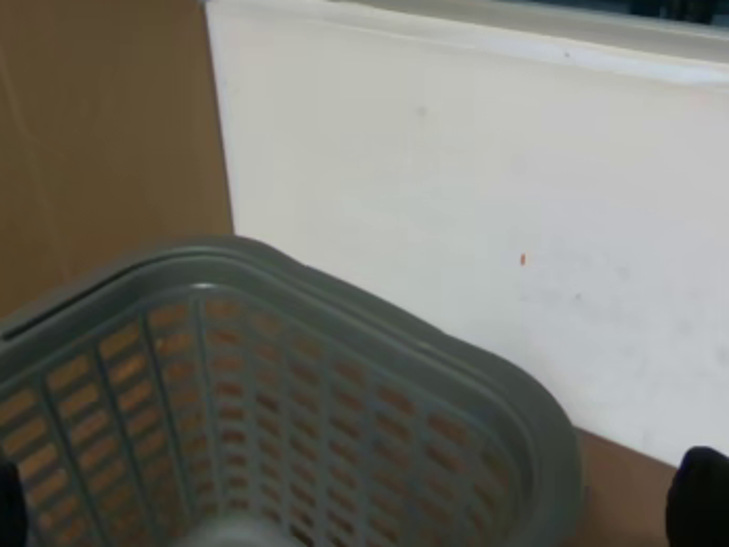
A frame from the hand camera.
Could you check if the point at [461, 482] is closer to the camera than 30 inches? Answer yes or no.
yes
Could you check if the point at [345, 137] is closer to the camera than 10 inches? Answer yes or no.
no
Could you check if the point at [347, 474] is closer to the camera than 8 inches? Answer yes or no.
no
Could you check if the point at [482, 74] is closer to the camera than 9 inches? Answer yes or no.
no
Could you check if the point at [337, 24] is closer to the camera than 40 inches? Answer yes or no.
yes
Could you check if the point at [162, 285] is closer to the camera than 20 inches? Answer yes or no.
yes
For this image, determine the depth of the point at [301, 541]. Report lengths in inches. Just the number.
20.4
